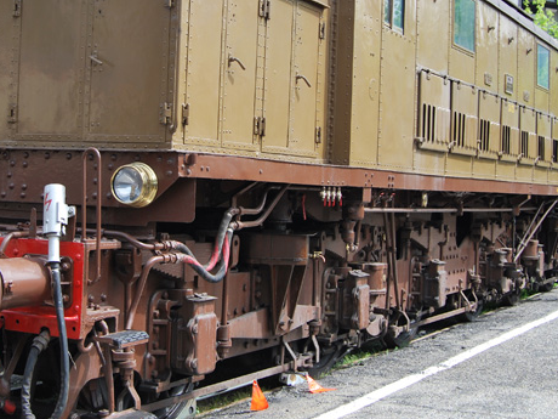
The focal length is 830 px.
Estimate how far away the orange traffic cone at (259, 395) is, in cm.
614.3
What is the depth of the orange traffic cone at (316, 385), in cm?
683.2
